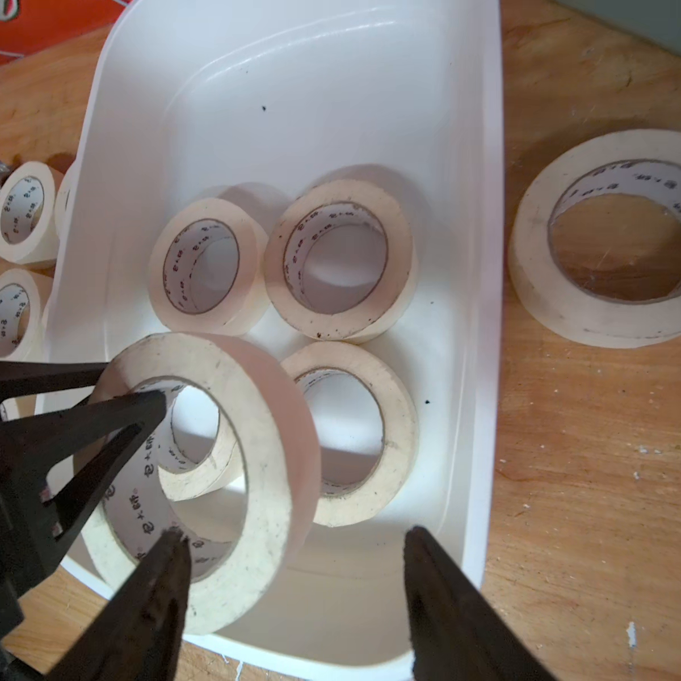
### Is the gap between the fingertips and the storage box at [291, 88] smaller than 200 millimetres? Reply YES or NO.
NO

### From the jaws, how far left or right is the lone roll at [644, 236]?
0.223 metres right

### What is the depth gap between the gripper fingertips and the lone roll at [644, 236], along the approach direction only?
0.183 metres

